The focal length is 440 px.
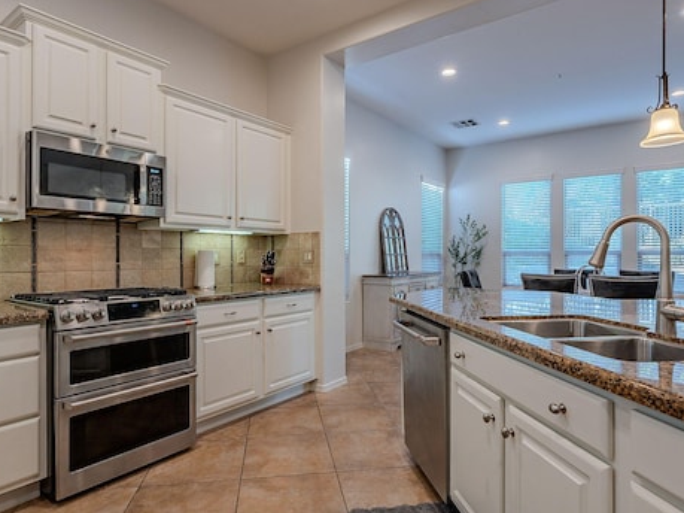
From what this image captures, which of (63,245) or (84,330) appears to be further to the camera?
(63,245)

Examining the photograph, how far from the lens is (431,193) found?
24.0 feet

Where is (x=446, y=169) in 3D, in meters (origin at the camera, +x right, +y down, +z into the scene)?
(1.84, -1.54, 7.81)

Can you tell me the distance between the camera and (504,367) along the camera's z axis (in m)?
1.49

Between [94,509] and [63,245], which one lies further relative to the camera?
[63,245]

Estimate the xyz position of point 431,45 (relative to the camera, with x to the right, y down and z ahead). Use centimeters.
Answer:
(79, -187, 389)

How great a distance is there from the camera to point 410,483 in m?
2.29

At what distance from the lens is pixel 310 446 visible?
107 inches

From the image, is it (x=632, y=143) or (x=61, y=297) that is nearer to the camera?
(x=61, y=297)

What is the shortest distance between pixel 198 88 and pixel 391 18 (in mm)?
1589

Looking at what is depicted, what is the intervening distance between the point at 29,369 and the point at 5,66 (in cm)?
148

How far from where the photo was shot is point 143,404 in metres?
2.40

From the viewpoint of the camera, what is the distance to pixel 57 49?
2334 mm

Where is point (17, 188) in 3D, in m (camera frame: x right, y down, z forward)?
(-1.64, -0.34, 2.22)

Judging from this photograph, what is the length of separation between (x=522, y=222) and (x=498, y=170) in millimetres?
944

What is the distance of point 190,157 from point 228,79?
3.48 feet

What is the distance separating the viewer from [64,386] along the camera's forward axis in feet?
6.85

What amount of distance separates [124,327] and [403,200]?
476 cm

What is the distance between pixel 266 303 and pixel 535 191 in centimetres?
540

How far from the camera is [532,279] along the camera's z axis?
4244mm

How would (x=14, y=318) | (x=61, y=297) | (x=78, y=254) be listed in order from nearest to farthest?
(x=14, y=318) < (x=61, y=297) < (x=78, y=254)

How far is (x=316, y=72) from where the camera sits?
12.2 feet

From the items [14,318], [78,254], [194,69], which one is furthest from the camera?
[194,69]
